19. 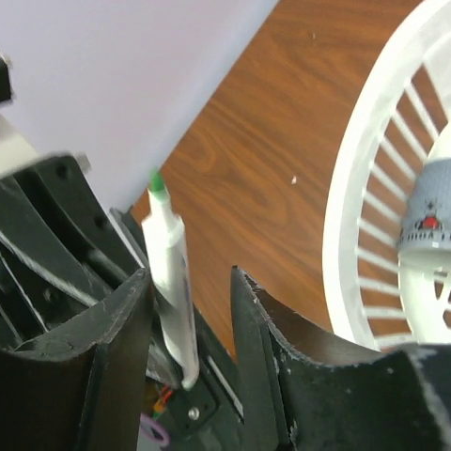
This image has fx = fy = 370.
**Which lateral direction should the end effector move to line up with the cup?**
right

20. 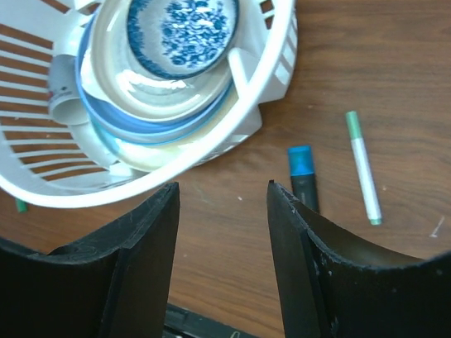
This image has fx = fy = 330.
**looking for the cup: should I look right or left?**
left

